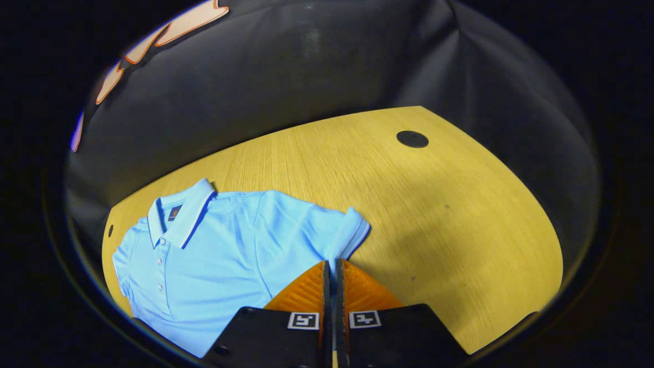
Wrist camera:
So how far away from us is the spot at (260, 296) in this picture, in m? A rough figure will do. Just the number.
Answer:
0.12
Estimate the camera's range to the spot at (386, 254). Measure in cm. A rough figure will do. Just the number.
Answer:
14
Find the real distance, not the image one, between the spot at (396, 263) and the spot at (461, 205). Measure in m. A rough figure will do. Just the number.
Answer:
0.11
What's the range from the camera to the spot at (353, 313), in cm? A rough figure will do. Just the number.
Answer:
6
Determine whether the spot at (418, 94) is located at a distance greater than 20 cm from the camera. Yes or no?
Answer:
yes
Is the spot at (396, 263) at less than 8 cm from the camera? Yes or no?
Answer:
no
